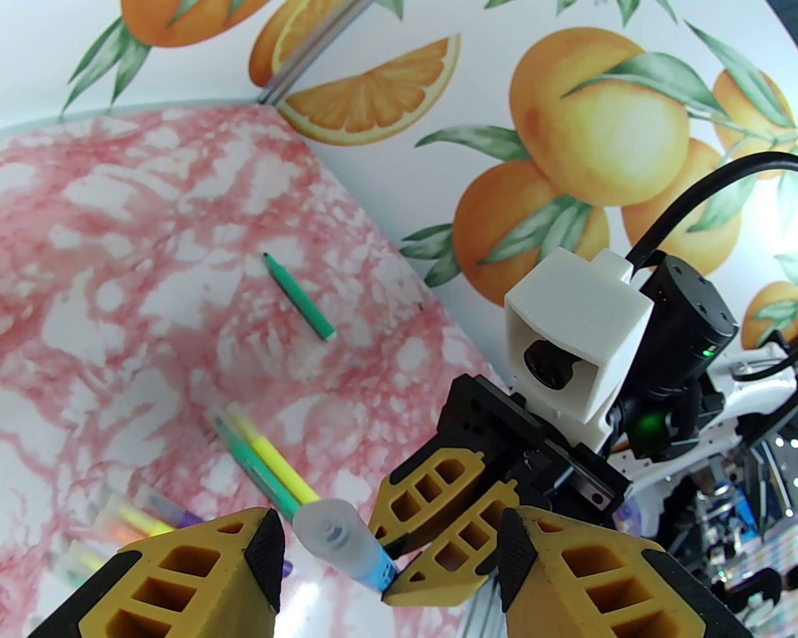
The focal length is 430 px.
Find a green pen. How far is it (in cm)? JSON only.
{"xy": [287, 282], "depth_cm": 44.7}
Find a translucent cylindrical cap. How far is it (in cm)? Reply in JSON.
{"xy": [328, 526], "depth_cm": 8.4}
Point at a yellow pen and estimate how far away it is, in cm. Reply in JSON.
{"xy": [281, 468], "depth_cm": 31.8}
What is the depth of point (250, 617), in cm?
6.1
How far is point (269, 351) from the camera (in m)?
0.394
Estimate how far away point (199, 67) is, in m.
0.474
